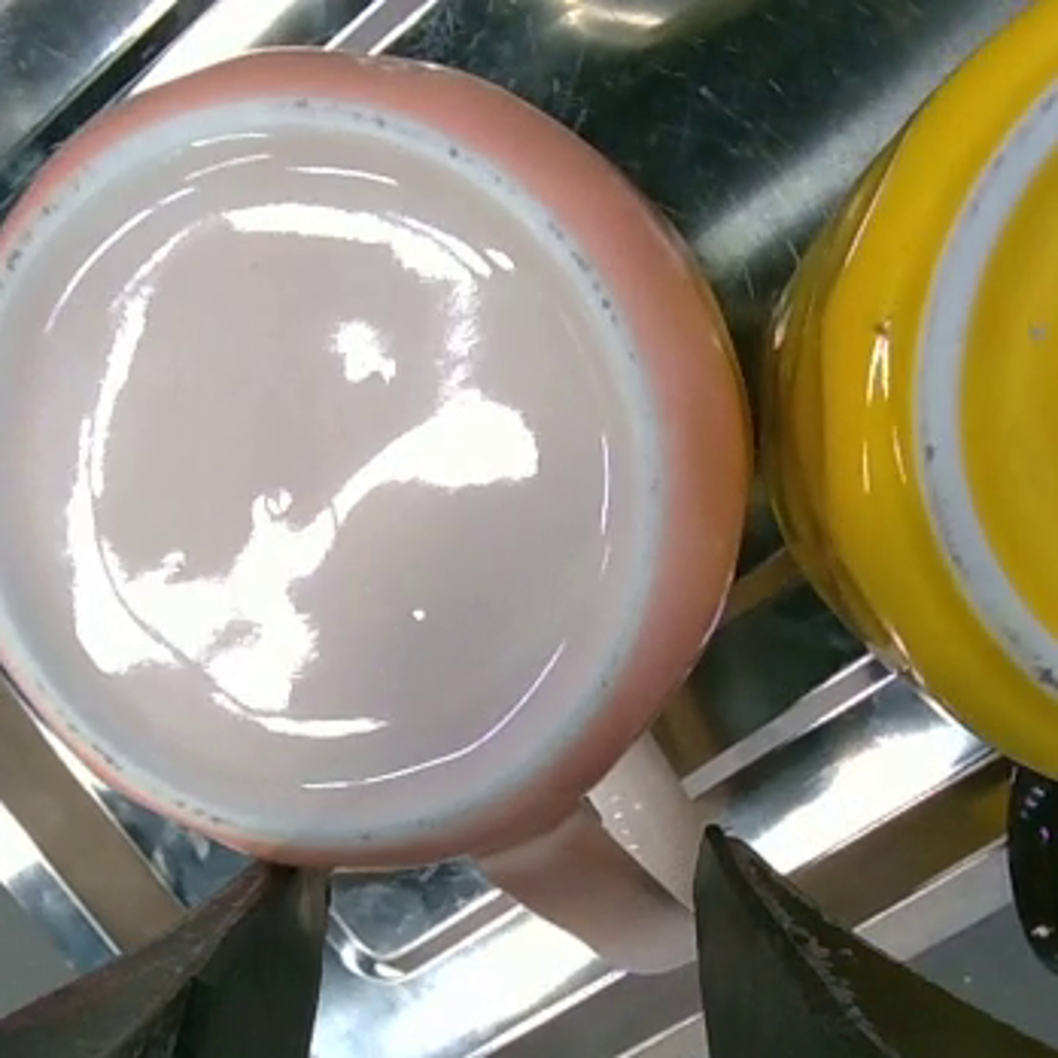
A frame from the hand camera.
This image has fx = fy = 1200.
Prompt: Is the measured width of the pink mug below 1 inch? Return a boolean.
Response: False

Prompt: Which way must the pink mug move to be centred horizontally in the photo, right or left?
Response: right

